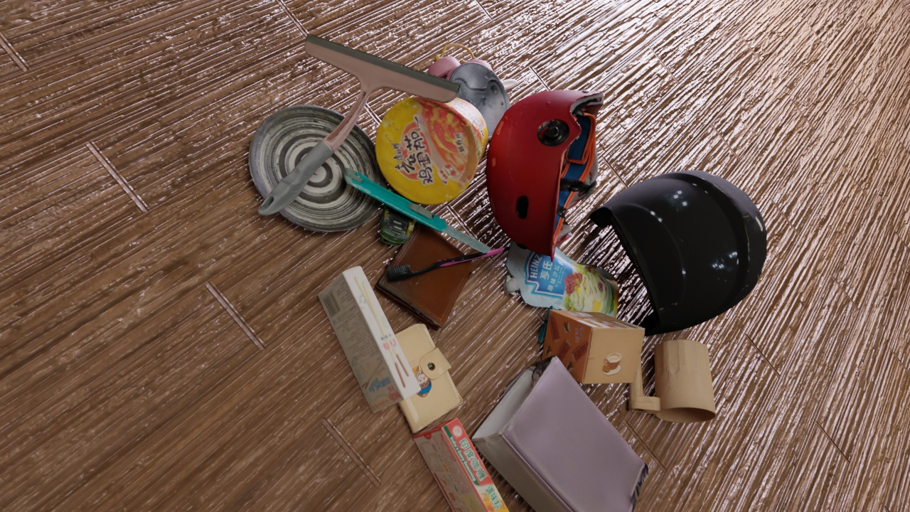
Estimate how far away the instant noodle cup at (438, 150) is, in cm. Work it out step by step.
Opposite edges: (375, 149), (486, 149)
True size: about 14.7 cm
Size in the image = 486 - 375 = 111 px
Focal length: about 650 px
Depth = focal length * true size / size in the image = 650 * 14.7 / 111 = 86.1 cm
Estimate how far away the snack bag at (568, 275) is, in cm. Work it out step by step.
Opposite edges: (506, 276), (619, 290)
True size: about 16.6 cm
Size in the image = sqrt((619 - 506)^2 + (290 - 276)^2) = 114 px
Depth = focal length * true size / size in the image = 650 * 16.6 / 114 = 94.6 cm
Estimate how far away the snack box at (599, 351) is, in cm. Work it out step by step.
Opposite edges: (543, 345), (642, 345)
True size: about 13.4 cm
Size in the image = 642 - 543 = 99 px
Depth = focal length * true size / size in the image = 650 * 13.4 / 99 = 88.0 cm
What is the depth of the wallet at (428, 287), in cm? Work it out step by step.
Opposite edges: (451, 243), (406, 309)
True size: about 10.4 cm
Size in the image = sqrt((451 - 406)^2 + (309 - 243)^2) = 80 px
Depth = focal length * true size / size in the image = 650 * 10.4 / 80 = 84.5 cm
